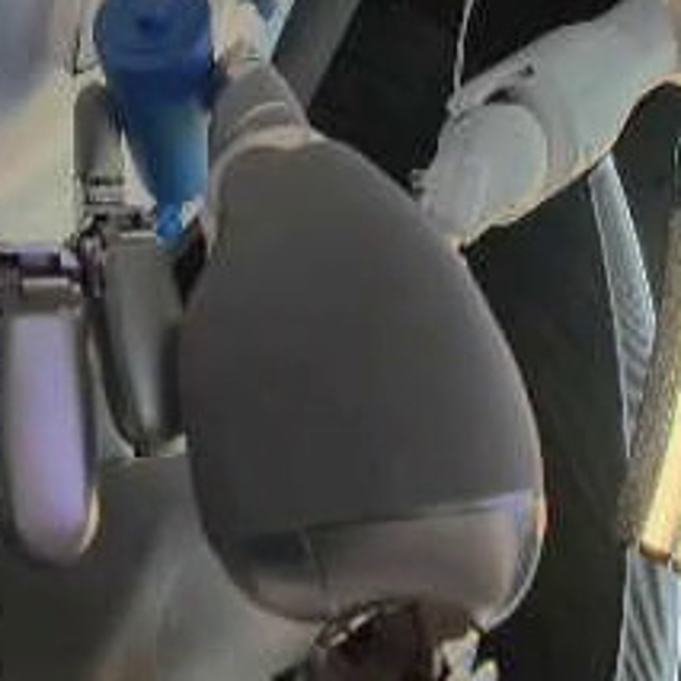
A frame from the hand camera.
Prompt: Estimate the camera's range to the surface at (x=39, y=30). Use inches. No need to be exact.
Response: 4

Prompt: How far off is the surface at (x=532, y=139) from whoever took this picture? Use inches. No need to be exact.
Response: 13

Prompt: How far away from the viewer does the surface at (x=468, y=161) sit? Use inches. No need to be exact.
Response: 14

